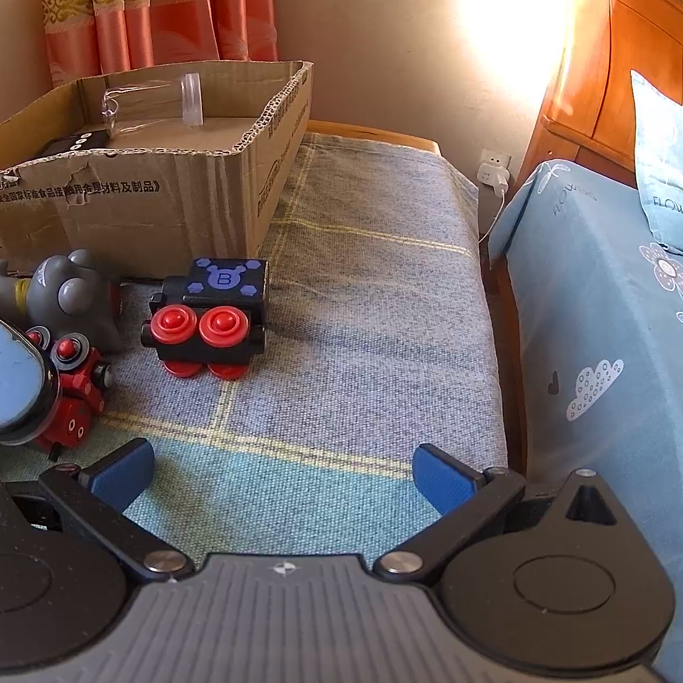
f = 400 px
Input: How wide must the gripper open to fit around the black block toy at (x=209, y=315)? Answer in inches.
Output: 1.9 inches.
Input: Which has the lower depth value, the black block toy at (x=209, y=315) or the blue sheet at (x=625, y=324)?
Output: The black block toy.
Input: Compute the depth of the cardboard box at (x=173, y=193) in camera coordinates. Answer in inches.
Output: 6.2 inches.
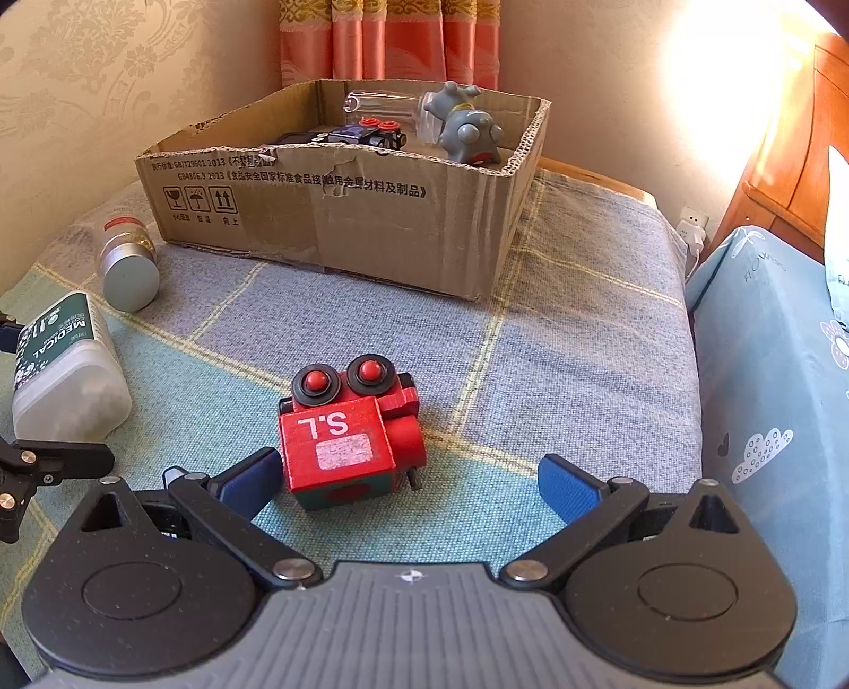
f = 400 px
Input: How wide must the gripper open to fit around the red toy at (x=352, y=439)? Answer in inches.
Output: 1.9 inches.
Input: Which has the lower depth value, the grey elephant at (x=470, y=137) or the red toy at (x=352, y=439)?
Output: The red toy.
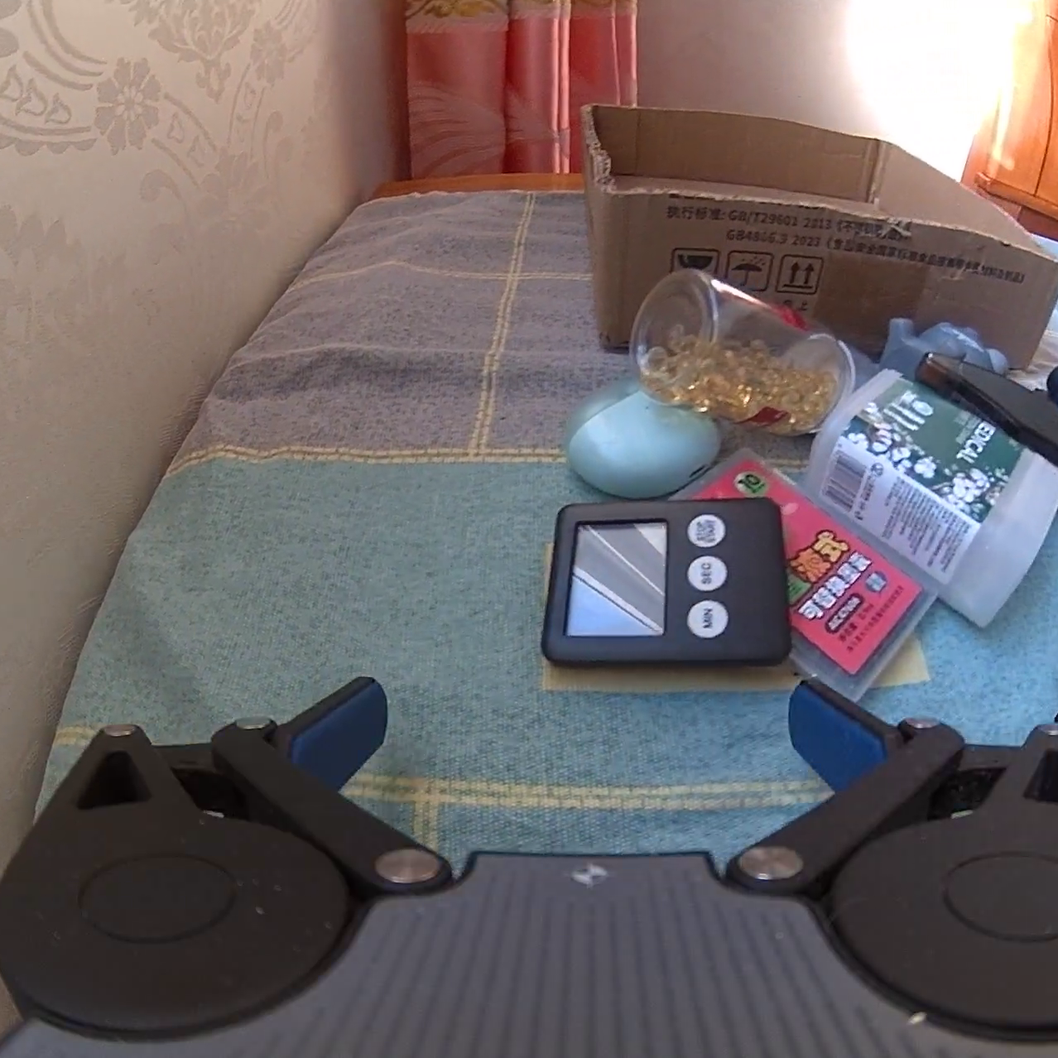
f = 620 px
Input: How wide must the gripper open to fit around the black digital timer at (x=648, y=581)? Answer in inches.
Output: 2.7 inches.
